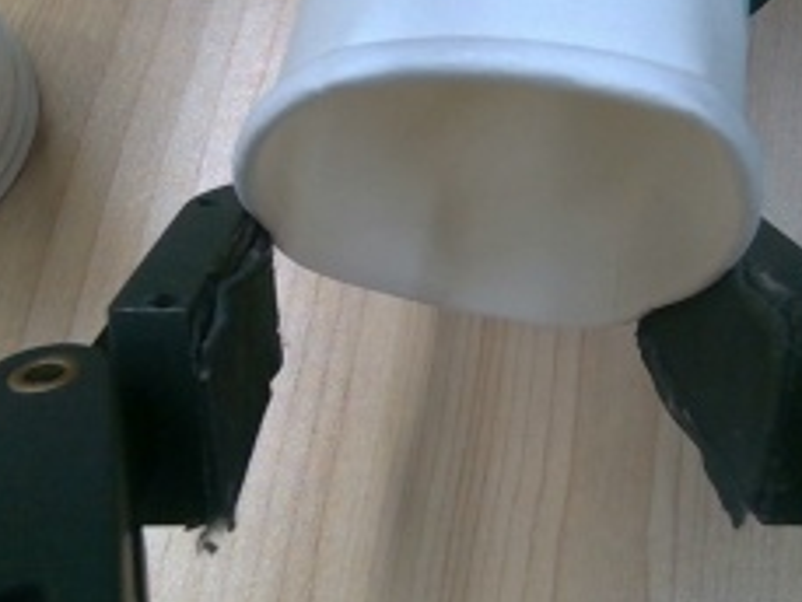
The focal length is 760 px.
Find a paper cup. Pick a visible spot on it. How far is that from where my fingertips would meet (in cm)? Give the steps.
Where the fingertips would meet: pixel (481, 265), depth ≈ 11.2 cm
Paper cup: pixel (499, 162), depth ≈ 7.6 cm
Forward = object depth - fingertip depth = 7.6 - 11.2 = -3.6 cm
Right of the fingertips ≈ -0.1 cm
Down from the fingertips ≈ -1.1 cm
Straight-line distance = √(forward² + right² + down²) = √((-3.6)² + (-0.1)² + (-1.1)²) = 3.8 cm
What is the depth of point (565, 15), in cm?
6.7
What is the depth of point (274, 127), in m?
0.077
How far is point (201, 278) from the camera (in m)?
0.081
